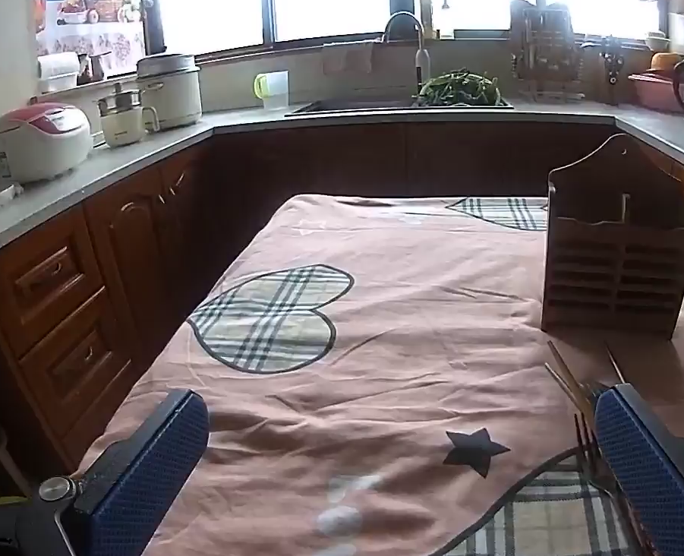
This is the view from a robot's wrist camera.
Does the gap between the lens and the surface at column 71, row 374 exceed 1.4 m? No
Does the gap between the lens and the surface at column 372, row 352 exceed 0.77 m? No
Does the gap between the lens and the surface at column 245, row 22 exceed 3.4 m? No
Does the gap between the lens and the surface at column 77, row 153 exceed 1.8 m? No
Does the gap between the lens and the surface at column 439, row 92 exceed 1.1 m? Yes
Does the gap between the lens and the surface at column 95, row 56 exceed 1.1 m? Yes
